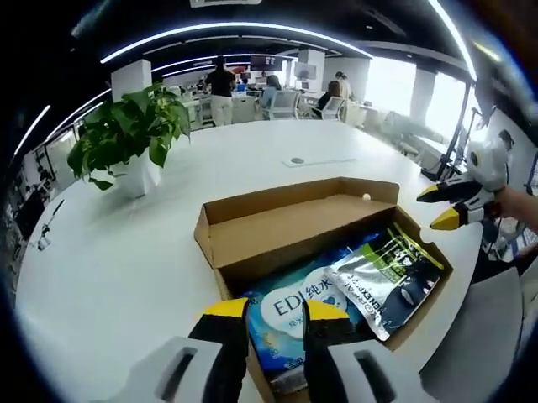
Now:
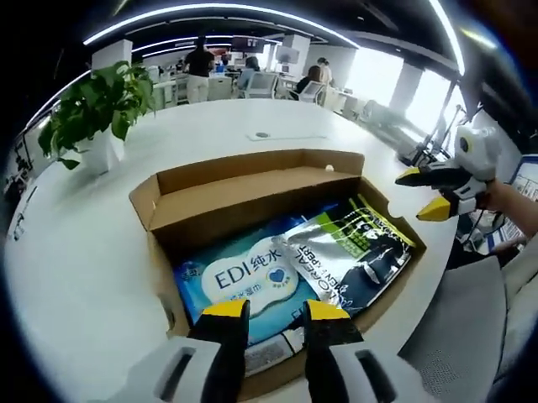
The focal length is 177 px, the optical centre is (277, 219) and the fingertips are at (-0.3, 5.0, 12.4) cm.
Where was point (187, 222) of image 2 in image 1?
[250, 259]
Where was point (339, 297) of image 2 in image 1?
[381, 318]
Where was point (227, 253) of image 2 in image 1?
[283, 283]
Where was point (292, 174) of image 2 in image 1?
[333, 204]
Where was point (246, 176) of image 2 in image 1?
[290, 206]
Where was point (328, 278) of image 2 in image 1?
[372, 303]
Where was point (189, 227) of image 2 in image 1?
[250, 262]
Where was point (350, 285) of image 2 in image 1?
[390, 307]
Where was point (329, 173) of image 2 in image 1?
[367, 202]
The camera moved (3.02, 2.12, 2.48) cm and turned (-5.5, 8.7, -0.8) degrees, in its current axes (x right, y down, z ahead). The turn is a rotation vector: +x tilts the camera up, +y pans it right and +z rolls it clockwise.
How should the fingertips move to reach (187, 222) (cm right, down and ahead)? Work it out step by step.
Match in image 1: (250, 259)
Lens distortion: too large to triangulate
Depth: about 14.9 cm
Right of the camera: about -8.4 cm
Down from the camera: about 0.3 cm
Offset = (right, down, depth) - fingertips = (-8.4, 0.3, 14.9) - (-0.3, 5.0, 12.4) = (-8.1, -4.7, 2.5) cm
Between the fingers? no
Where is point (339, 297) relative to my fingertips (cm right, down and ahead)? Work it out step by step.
Match in image 1: (381, 318)
Lens distortion: too large to triangulate
Depth: about 14.5 cm
Right of the camera: about 5.7 cm
Down from the camera: about 7.2 cm
Offset = (right, down, depth) - fingertips = (5.7, 7.2, 14.5) - (-0.3, 5.0, 12.4) = (6.0, 2.2, 2.1) cm
Between the fingers? no
